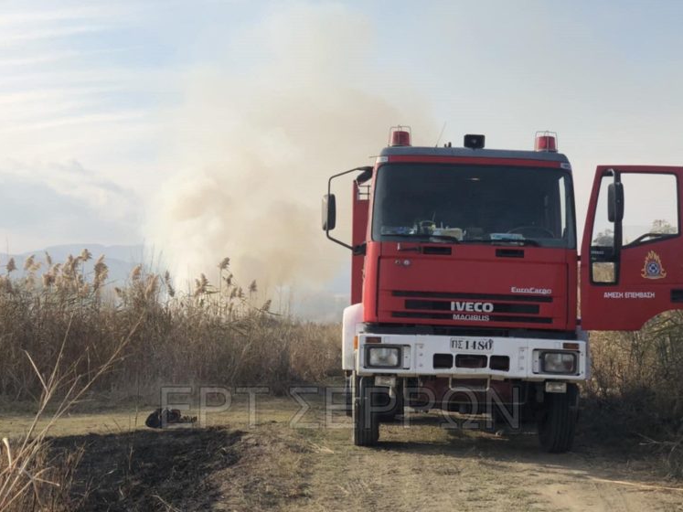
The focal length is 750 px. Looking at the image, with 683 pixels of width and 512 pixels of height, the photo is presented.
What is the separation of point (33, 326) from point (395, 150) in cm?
753

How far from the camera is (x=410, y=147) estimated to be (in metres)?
8.27

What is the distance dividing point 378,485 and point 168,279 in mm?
8764

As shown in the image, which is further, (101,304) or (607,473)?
(101,304)

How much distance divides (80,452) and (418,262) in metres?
3.76

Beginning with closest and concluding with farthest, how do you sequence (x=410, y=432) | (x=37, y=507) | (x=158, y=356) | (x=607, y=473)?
(x=37, y=507), (x=607, y=473), (x=410, y=432), (x=158, y=356)

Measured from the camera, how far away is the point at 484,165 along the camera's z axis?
318 inches

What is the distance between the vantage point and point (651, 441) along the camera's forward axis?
749cm

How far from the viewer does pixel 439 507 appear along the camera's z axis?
5.80 meters

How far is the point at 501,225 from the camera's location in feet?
25.8

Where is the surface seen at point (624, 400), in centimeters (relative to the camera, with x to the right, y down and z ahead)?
(360, 185, 953)

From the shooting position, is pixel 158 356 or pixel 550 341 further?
pixel 158 356

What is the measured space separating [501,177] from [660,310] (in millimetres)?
2132

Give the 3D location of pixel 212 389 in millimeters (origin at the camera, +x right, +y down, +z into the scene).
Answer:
(-2119, 2187, 12306)

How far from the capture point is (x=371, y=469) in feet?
23.3

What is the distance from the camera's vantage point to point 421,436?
29.9ft

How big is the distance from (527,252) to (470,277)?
2.06 feet

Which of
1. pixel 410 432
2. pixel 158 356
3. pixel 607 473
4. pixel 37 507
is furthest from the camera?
pixel 158 356

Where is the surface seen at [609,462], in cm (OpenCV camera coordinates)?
(276, 212, 770)

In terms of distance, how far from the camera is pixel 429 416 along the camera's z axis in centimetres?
1084

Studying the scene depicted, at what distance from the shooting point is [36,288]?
13152 millimetres

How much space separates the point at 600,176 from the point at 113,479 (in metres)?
5.84

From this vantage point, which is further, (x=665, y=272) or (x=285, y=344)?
(x=285, y=344)
